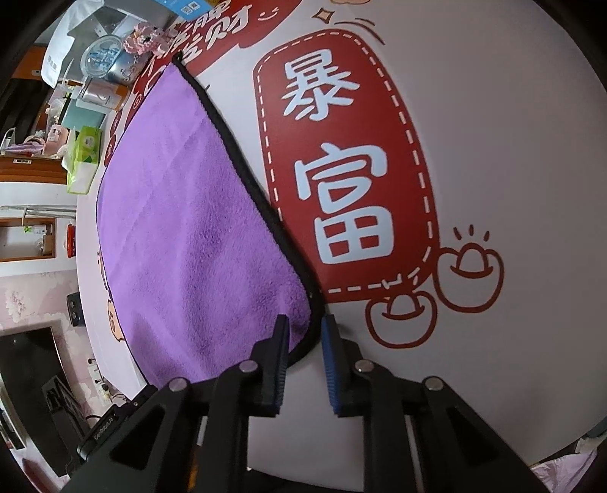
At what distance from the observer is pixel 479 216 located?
9.6 centimetres

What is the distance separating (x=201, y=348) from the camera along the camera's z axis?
0.566 ft

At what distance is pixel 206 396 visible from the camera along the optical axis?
67 millimetres

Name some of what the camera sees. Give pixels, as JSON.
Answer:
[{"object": "green tissue pack", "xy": [82, 156]}]

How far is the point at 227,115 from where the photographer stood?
6.15 inches

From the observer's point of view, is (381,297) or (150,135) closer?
(381,297)

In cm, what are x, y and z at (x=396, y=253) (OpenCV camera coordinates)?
(4.8, -0.4, 11.6)

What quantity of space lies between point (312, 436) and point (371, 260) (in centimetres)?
14.2

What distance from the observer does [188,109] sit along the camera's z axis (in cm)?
17.1

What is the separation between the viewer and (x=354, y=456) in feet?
0.425

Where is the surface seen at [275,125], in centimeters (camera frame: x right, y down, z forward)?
(-2.0, -9.3, 14.0)

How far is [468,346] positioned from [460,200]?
0.081 meters

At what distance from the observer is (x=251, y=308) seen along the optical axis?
0.149 metres

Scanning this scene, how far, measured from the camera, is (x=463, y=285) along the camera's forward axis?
0.102m

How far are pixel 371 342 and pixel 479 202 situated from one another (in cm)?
9.9

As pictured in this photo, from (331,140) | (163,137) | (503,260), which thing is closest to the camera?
(503,260)

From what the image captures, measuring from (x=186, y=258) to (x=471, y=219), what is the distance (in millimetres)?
199

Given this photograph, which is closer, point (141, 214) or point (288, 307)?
point (288, 307)
